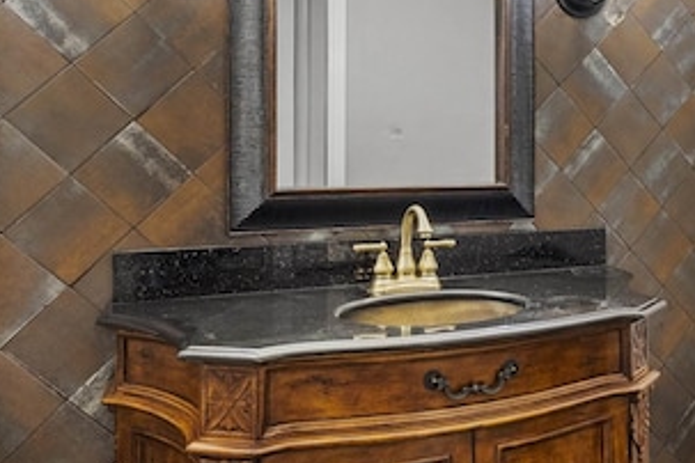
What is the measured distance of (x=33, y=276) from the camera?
186 cm

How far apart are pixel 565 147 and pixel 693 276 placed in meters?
0.60

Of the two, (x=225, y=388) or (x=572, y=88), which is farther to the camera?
(x=572, y=88)

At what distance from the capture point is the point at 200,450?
1.41 metres

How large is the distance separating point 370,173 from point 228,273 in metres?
0.43

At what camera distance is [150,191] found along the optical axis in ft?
6.30

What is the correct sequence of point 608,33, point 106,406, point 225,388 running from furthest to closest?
1. point 608,33
2. point 106,406
3. point 225,388

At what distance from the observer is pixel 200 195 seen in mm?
1950

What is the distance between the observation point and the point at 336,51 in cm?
200

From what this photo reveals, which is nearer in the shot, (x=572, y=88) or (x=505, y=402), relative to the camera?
(x=505, y=402)

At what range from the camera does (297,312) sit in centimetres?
169

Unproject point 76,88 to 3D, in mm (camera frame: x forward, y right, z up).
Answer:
(1866, -589, 325)

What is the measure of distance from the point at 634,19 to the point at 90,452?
6.00 ft

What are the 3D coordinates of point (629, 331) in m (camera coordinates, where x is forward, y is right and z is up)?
(1.61, 0.61, -0.22)

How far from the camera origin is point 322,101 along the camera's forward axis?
1988 millimetres

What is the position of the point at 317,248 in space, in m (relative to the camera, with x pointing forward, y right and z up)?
(2.00, -0.06, -0.04)

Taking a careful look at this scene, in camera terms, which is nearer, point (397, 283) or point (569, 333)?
point (569, 333)

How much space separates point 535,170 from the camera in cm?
212

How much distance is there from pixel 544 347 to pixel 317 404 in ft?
1.52

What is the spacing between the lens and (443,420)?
1.45 meters

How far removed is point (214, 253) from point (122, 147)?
1.04 ft

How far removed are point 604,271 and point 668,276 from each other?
0.98 feet

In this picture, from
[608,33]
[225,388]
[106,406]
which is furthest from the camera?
[608,33]
